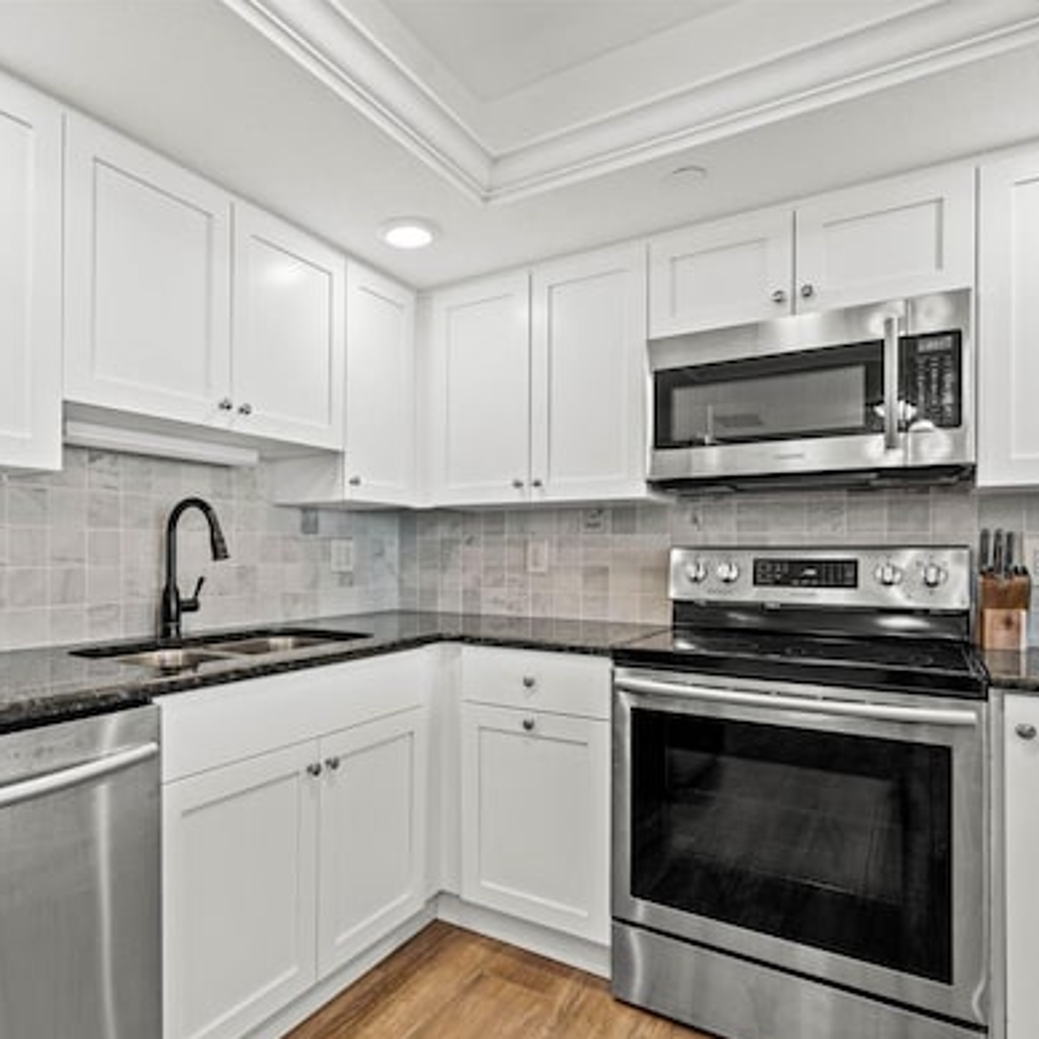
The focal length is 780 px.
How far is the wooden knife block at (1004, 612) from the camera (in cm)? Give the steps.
Edges: (1004, 574), (1004, 651)
Physical size: about 19.3 cm
Size in pixels = 651 - 574 = 77 px
Depth = focal length * physical size / size in pixels = 780 * 19.3 / 77 = 195.5 cm
